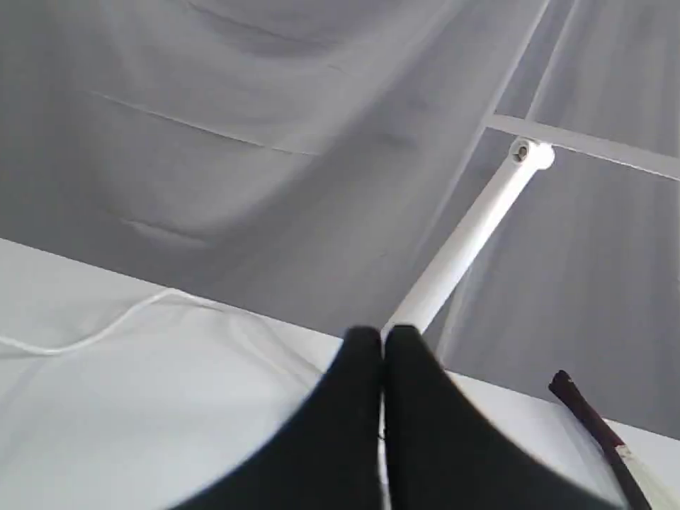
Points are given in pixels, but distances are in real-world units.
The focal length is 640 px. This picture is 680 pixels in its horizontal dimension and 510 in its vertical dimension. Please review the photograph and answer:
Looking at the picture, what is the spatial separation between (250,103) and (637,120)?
874mm

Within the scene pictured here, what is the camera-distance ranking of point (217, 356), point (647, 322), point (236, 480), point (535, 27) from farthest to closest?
1. point (647, 322)
2. point (535, 27)
3. point (217, 356)
4. point (236, 480)

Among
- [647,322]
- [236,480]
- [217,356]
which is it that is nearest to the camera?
[236,480]

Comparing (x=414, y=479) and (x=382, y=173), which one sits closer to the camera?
(x=414, y=479)

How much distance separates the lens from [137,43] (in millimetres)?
1396

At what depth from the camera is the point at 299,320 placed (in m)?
1.536

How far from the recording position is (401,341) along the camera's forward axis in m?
0.110

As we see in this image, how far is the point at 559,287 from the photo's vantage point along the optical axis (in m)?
1.509

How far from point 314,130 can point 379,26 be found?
0.267m

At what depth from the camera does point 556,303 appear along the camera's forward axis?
4.980 feet

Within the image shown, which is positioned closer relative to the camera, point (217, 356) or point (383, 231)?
point (217, 356)

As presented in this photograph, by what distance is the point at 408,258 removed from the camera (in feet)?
4.851

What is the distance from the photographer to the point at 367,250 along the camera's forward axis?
1479 mm

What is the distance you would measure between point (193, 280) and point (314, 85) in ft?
1.751

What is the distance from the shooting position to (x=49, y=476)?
1.514 feet

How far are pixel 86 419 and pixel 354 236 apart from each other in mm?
996

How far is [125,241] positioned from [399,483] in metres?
1.508

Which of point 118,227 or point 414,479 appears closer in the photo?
point 414,479

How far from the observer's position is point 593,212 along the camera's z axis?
57.63 inches

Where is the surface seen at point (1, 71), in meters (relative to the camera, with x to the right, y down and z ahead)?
(-0.731, -0.399, 1.413)

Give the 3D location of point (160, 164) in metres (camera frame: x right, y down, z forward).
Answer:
(-0.405, -0.205, 1.462)

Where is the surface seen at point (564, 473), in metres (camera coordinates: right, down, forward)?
(0.230, 0.224, 0.661)
